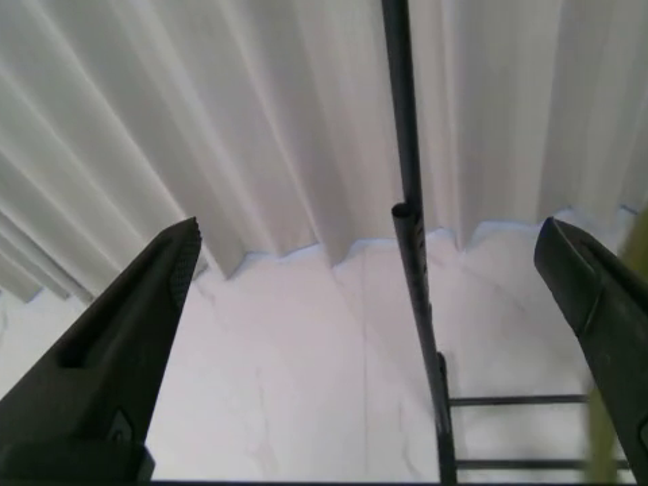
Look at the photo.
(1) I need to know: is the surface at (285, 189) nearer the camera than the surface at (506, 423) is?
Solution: no
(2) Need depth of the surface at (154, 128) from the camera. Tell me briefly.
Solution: The surface at (154, 128) sits 1102 millimetres from the camera.
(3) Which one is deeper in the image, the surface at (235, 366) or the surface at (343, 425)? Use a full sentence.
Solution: Given the surface at (343, 425) and the surface at (235, 366), the farther one from the lens is the surface at (235, 366).
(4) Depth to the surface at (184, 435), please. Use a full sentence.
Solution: Looking through the camera, the surface at (184, 435) is about 1149 millimetres away.
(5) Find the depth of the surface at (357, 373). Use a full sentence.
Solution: In this image, the depth of the surface at (357, 373) is roughly 1145 millimetres.
